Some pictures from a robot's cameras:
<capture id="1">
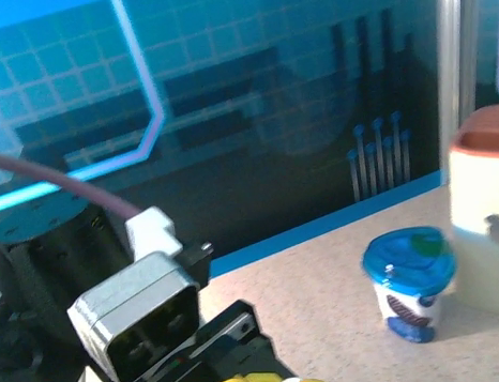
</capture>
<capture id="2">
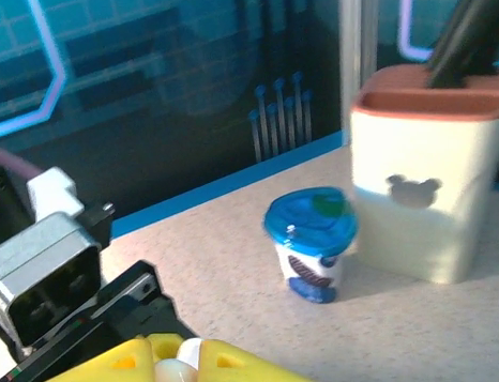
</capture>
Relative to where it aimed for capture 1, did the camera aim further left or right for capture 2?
Right
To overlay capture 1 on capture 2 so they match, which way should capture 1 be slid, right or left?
Left
